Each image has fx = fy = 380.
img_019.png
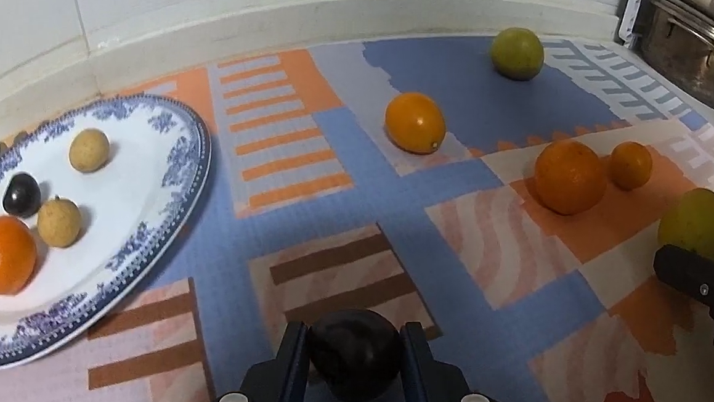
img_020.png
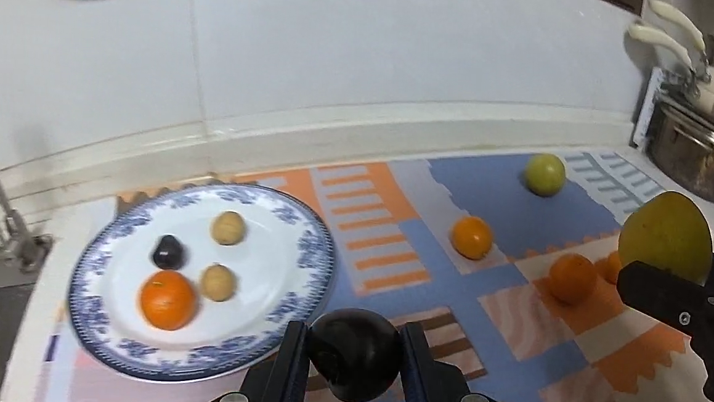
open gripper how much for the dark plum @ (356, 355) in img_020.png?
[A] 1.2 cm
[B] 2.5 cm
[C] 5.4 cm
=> B
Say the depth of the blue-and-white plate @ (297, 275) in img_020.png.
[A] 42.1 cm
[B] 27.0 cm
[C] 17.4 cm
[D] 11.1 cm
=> B
